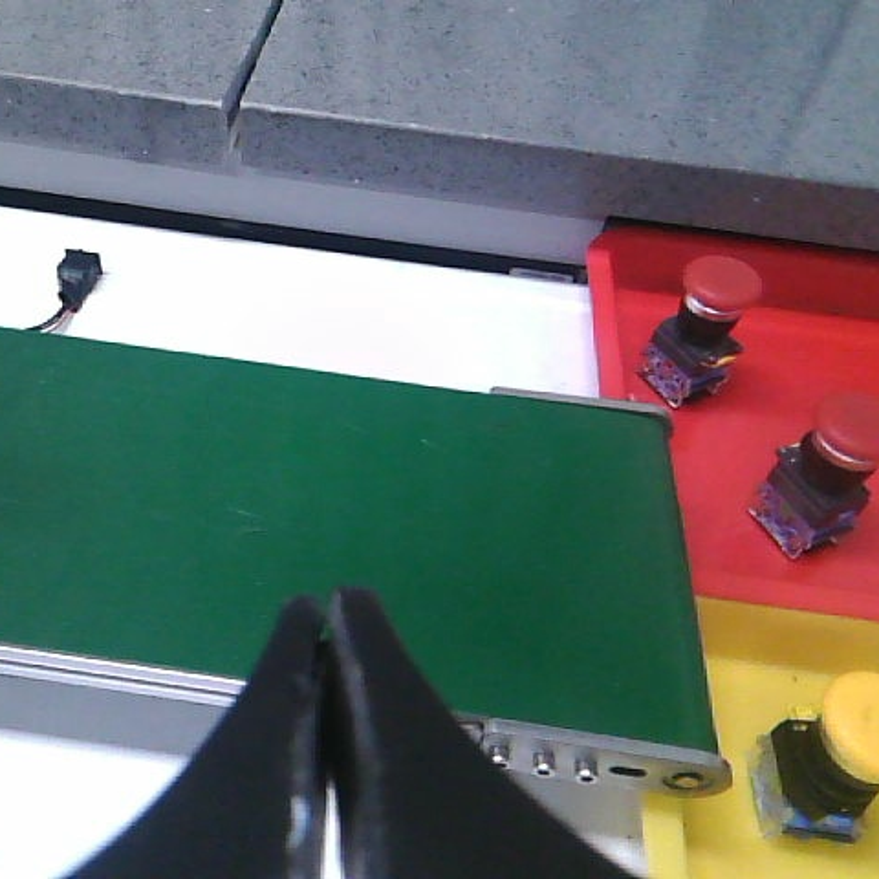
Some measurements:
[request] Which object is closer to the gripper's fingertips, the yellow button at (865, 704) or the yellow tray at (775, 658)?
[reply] The yellow button.
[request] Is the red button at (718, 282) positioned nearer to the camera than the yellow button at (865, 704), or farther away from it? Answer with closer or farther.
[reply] Farther.
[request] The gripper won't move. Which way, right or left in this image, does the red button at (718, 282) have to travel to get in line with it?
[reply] Left.
